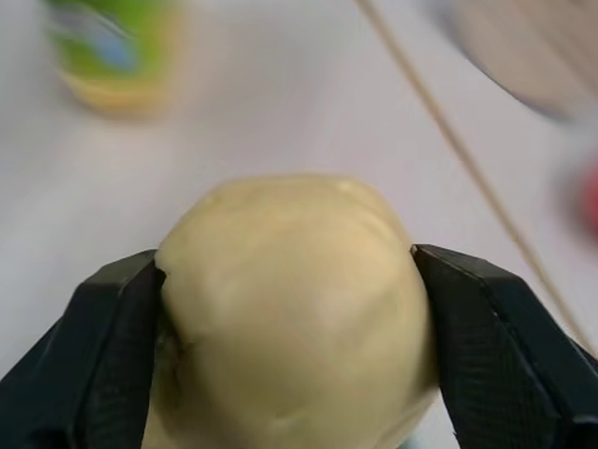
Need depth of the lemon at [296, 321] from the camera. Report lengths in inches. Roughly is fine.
The image puts the lemon at [296, 321] at a depth of 3 in.

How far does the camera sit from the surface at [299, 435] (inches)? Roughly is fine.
The surface at [299, 435] has a depth from the camera of 3 in.

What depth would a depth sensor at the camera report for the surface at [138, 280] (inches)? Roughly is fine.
The depth at the surface at [138, 280] is 3 in.

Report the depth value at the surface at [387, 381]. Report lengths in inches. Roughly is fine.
From the viewpoint of this photo, the surface at [387, 381] is 3 in away.

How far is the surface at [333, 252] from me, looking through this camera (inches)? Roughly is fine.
From the viewpoint of this photo, the surface at [333, 252] is 3 in away.

